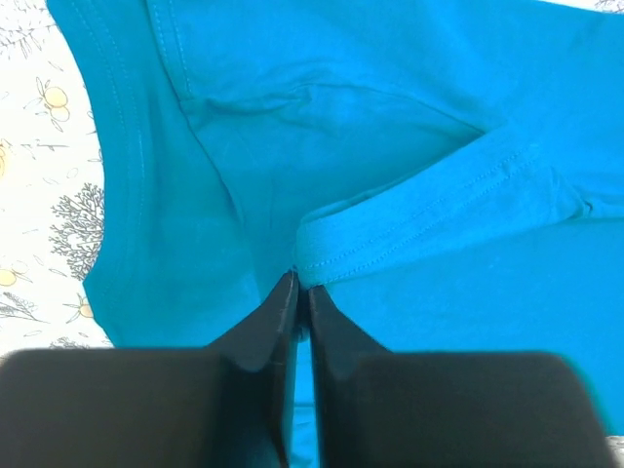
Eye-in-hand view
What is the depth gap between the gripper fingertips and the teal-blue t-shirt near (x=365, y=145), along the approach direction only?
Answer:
The teal-blue t-shirt near (x=365, y=145): 9.5 centimeters.
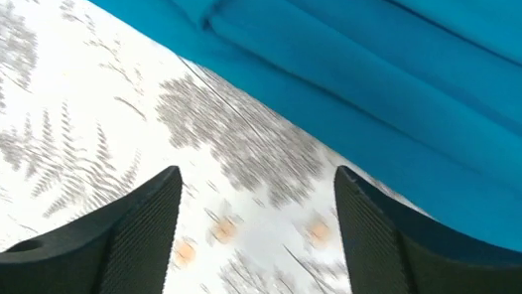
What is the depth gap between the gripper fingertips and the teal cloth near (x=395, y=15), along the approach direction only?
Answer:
The teal cloth near (x=395, y=15): 9.8 centimeters.
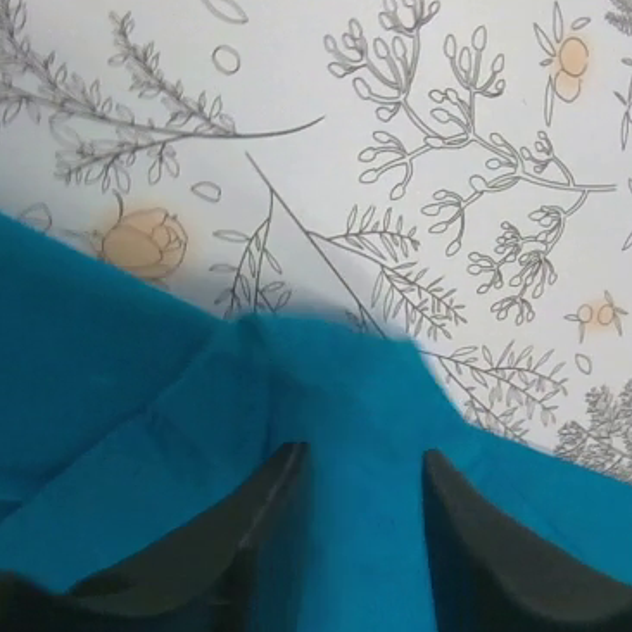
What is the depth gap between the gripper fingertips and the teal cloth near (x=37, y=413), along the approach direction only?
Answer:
The teal cloth near (x=37, y=413): 0.8 centimeters.
